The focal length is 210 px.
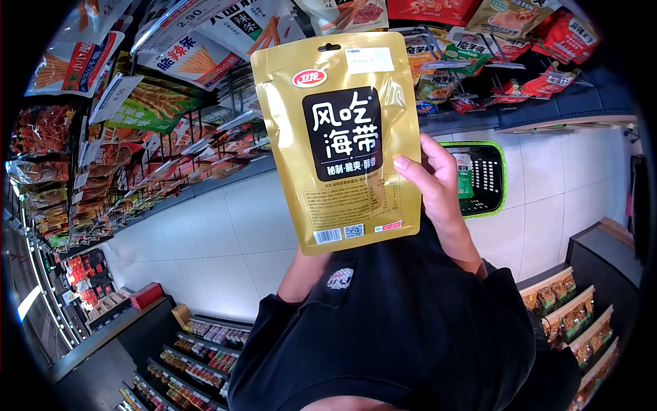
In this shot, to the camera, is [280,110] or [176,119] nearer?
[280,110]

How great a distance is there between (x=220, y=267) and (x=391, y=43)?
216.8cm

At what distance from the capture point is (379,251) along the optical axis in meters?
0.318

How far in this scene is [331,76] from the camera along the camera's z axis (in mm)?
184

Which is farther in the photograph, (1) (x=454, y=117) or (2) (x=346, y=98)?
(1) (x=454, y=117)

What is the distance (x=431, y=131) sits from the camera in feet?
3.656

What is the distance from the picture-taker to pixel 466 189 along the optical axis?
1064 mm

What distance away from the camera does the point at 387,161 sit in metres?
0.232

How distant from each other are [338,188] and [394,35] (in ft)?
0.637

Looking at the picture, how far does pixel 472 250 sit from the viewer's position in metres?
0.282

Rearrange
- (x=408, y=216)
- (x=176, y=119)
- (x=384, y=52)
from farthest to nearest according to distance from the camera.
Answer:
(x=176, y=119) → (x=408, y=216) → (x=384, y=52)

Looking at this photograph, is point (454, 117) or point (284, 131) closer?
point (284, 131)

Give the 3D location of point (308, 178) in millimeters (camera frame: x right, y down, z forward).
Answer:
(-19, -36, 232)

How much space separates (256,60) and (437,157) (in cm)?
22.7

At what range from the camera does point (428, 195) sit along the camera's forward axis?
217 millimetres

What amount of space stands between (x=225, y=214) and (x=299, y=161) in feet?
5.078

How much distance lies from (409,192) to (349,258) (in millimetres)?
149

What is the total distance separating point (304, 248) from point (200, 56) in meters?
0.384

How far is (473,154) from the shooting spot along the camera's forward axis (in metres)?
1.018

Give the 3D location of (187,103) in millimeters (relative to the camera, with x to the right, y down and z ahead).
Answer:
(-318, -246, 363)

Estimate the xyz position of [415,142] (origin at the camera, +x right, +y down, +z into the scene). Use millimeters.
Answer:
(101, -77, 215)

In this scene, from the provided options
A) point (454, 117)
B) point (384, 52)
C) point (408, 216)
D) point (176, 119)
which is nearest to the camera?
point (384, 52)

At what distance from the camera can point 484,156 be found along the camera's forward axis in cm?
93.0
